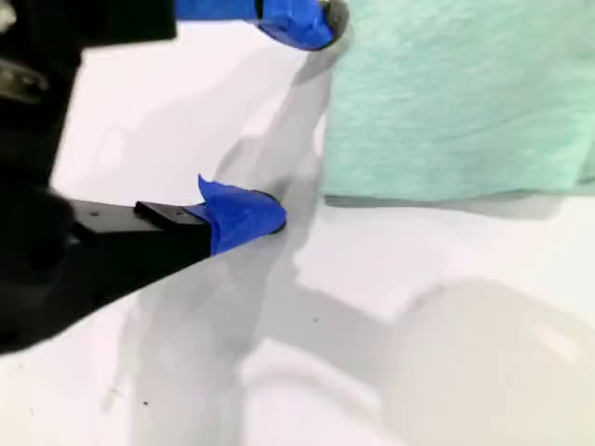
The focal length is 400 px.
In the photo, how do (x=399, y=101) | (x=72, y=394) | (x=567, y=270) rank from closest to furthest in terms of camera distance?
(x=567, y=270)
(x=399, y=101)
(x=72, y=394)

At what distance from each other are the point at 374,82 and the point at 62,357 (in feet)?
0.780

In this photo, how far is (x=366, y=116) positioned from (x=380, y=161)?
1.9 centimetres

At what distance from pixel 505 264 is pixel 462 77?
0.063 metres

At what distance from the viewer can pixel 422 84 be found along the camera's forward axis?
0.426ft

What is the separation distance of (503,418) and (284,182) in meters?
0.109

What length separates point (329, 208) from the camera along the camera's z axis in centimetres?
14.3

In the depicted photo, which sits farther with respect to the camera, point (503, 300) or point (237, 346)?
point (237, 346)

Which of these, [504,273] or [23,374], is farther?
[23,374]

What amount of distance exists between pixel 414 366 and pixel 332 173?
7.3 centimetres

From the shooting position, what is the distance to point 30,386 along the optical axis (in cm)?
25.1

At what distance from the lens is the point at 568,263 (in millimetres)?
97

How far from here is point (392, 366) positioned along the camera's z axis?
0.375ft

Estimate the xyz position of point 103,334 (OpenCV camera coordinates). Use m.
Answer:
(-0.113, 0.069, 0.216)

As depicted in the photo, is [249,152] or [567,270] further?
[249,152]

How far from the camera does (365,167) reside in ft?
0.445

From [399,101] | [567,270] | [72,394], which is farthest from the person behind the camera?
[72,394]

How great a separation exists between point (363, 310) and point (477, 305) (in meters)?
0.034

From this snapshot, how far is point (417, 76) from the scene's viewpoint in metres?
0.131

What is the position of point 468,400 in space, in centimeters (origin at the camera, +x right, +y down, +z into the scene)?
(3.7, 5.0, 10.1)

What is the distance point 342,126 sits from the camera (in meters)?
0.143

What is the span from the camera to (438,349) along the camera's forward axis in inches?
4.27

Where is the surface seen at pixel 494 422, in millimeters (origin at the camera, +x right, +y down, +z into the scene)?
(41, 54, 97)
